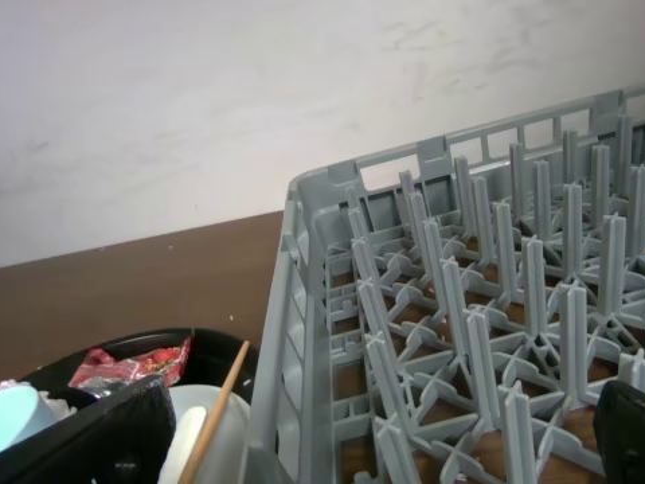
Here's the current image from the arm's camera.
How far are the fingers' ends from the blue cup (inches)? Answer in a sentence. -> The blue cup sits 10.8 inches from the gripper's fingertips.
